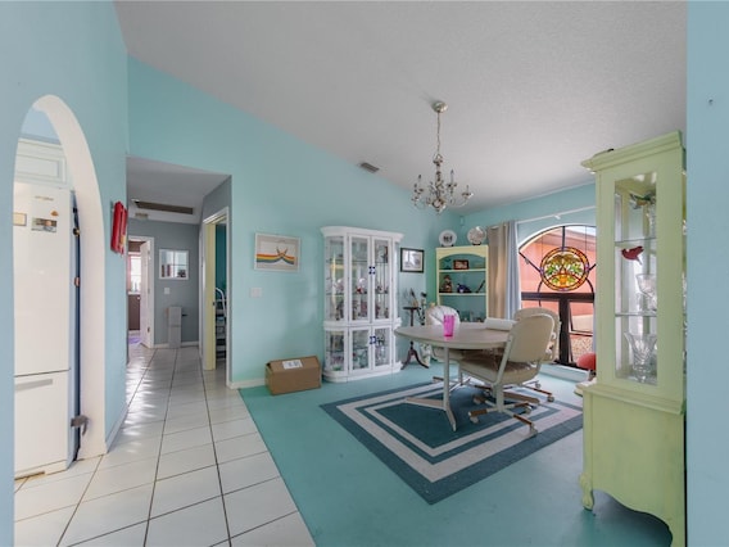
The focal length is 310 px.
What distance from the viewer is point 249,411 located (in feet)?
9.36

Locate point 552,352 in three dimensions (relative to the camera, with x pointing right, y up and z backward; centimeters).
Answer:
(187, -78, -304)

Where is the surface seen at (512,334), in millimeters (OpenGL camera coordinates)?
(1127, -460, -2325)

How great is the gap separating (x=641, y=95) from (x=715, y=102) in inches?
60.9

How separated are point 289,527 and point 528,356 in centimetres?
199

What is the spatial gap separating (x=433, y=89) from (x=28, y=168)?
2.83 m

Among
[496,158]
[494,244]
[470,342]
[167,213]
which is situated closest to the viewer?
[470,342]

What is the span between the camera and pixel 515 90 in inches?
92.9

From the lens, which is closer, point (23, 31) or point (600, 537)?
point (23, 31)

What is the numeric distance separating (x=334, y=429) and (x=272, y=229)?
2.34 metres

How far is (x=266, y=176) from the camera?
3.67 meters

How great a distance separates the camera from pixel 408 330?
296 centimetres

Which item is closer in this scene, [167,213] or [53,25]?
[53,25]

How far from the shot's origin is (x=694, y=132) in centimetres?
106

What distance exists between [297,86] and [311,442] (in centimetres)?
309

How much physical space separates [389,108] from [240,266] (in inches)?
90.5

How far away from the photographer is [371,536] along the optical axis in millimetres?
1425

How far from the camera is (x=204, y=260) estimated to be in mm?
4351

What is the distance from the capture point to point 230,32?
2.46 meters

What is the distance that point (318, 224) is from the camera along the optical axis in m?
4.03

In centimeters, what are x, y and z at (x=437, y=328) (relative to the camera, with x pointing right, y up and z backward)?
(76, -56, -320)

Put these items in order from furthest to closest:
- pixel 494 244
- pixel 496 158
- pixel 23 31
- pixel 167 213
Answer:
pixel 167 213 → pixel 494 244 → pixel 496 158 → pixel 23 31

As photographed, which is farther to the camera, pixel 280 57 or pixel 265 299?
pixel 265 299
